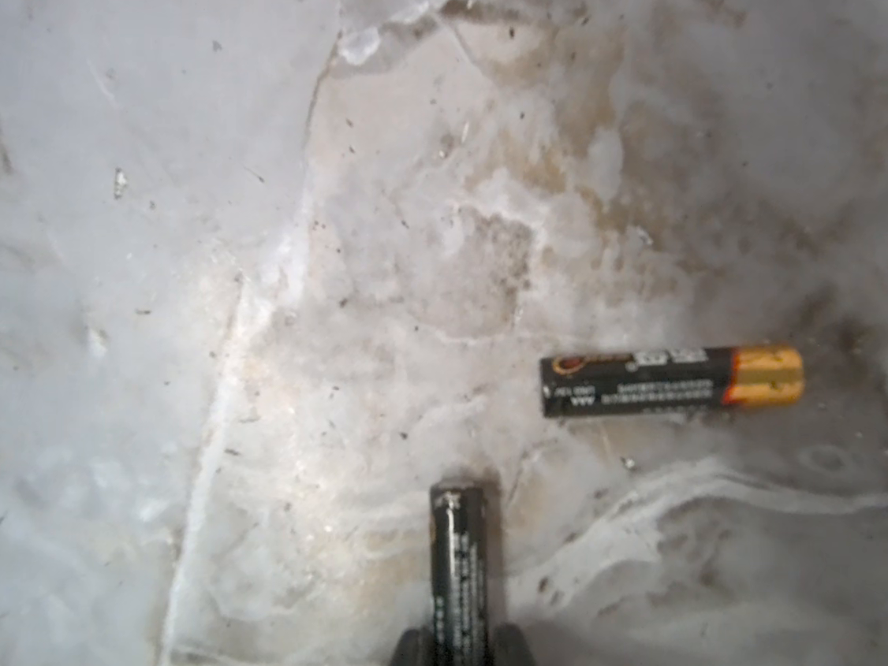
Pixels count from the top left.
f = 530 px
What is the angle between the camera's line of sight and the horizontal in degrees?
Approximately 81 degrees

